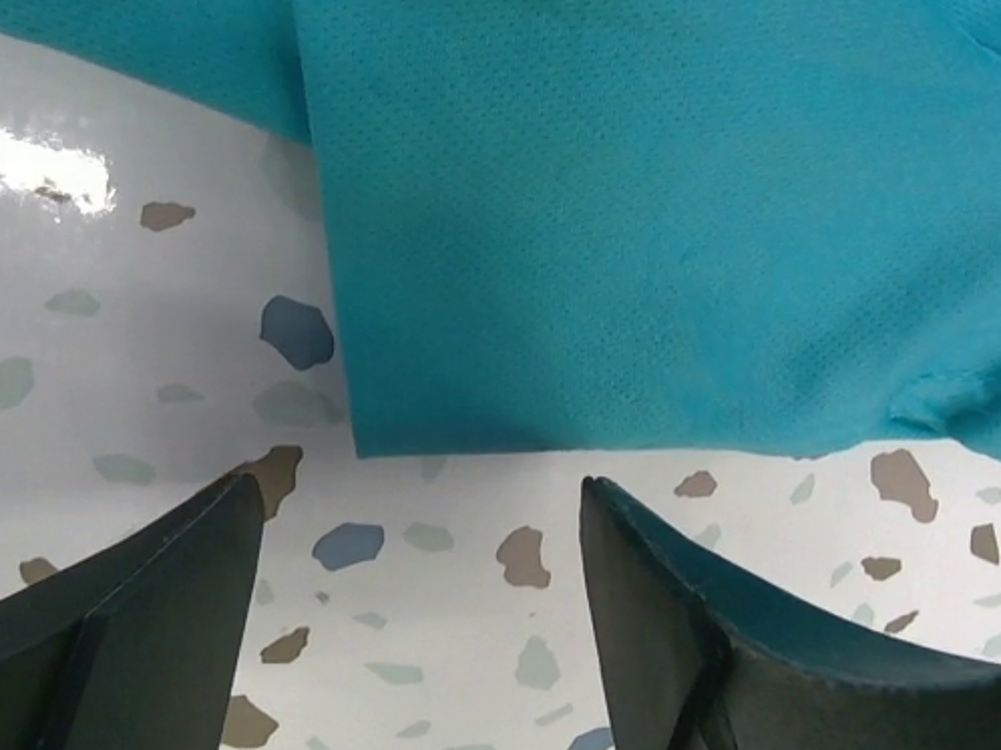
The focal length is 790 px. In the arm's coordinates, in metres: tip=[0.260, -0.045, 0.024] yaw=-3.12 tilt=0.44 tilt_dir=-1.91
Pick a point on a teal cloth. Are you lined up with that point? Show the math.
Teal cloth: pixel (704, 161)
Where the gripper would land: (408, 451)
Gap right in the picture ≈ 0.050 m
Gap up in the picture ≈ 0.060 m
Picture right, in the arm's axes = (cos(yaw), sin(yaw)) = (cos(-3.12), sin(-3.12)) = (-1.000, -0.022)
Picture up, in the arm's axes = (-sin(yaw), cos(yaw)) = (0.022, -1.000)
Move = gap right × picture right + gap up × picture up = 0.050 × (-1.000, -0.022) + 0.060 × (0.022, -1.000) = (-0.049, -0.061) m
Target = tip + move = (0.260, -0.045) + (-0.049, -0.061) = (0.211, -0.106) m
Length of the move = √((-0.049)² + (-0.061)²) = 0.078 m
Lined up (within 0.02 m)? 0.078 ≥ 0.02, so no
